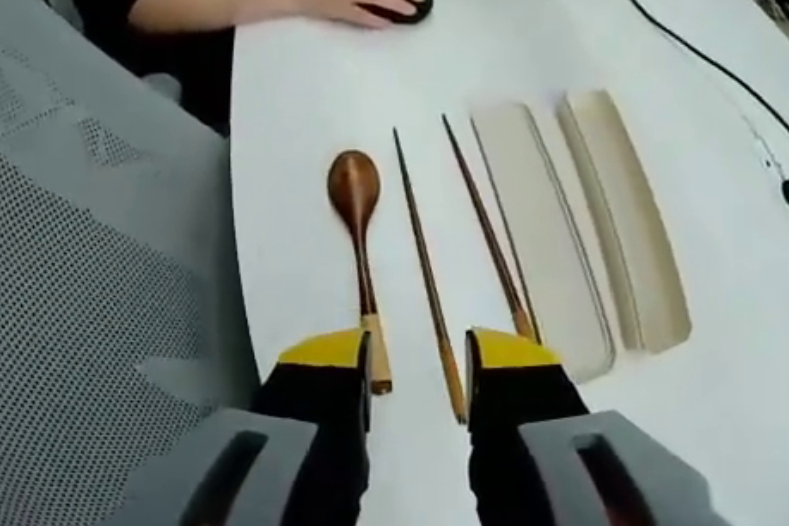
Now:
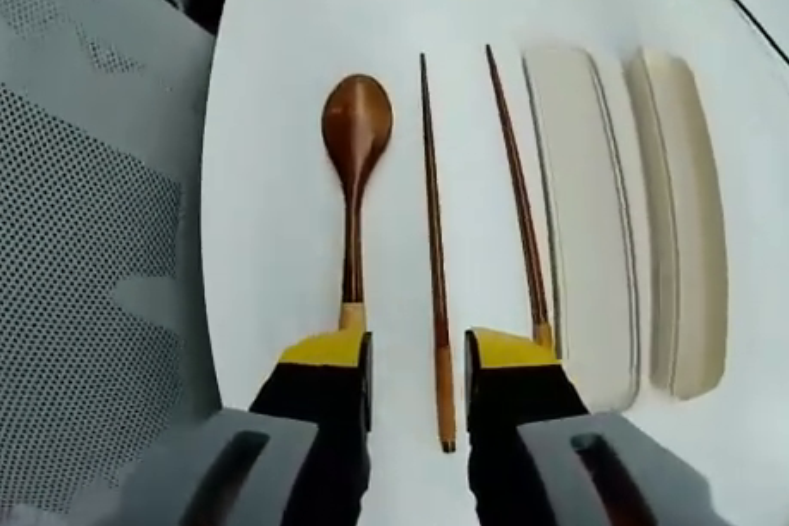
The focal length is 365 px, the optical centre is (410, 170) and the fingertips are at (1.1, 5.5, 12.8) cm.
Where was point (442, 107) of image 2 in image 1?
[415, 165]
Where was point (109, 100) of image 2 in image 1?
[135, 198]
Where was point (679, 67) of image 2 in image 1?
[603, 100]
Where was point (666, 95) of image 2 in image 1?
[592, 125]
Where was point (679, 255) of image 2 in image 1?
[623, 250]
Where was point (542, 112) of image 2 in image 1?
[491, 157]
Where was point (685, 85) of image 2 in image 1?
[609, 114]
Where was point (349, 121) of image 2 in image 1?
[348, 185]
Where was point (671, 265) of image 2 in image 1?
[618, 258]
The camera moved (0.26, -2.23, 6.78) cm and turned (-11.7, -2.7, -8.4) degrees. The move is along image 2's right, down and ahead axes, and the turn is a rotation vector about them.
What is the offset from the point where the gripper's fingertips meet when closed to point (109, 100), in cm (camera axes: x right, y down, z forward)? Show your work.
In image 1: (135, 198)
Lens distortion: too large to triangulate
Depth by eye ~ 16.7 cm
Right of the camera ~ -18.9 cm
Down from the camera ~ -4.4 cm
Offset = (right, down, depth) - fingertips = (-18.9, -4.4, 16.7) - (1.1, 5.5, 12.8) = (-20.0, -9.9, 3.9) cm
If I closed now, would that point be between the fingertips? no
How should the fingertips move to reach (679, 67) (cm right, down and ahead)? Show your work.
In image 1: (603, 100)
Lens distortion: too large to triangulate
Depth by eye ~ 21.3 cm
Right of the camera ~ 20.5 cm
Down from the camera ~ -7.8 cm
Offset = (right, down, depth) - fingertips = (20.5, -7.8, 21.3) - (1.1, 5.5, 12.8) = (19.4, -13.3, 8.5) cm
If I closed now, would that point be between the fingertips? no
